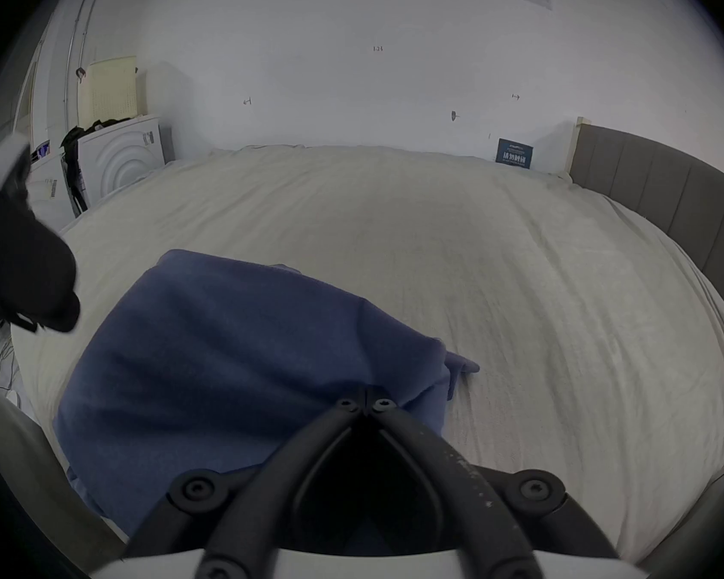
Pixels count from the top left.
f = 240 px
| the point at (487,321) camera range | 16.9 centimetres |
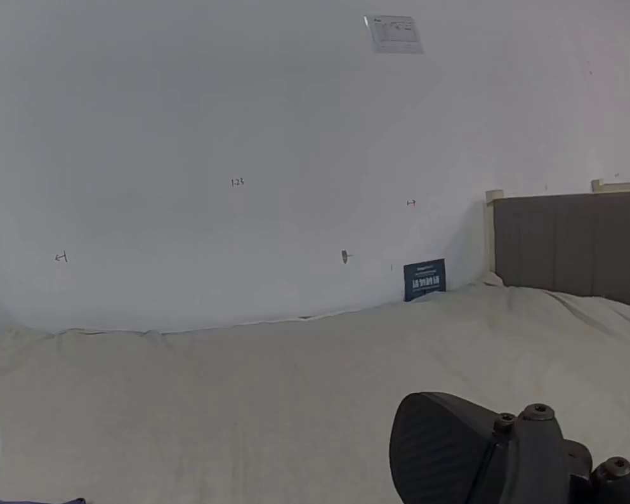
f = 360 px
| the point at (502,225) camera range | 123.9 centimetres |
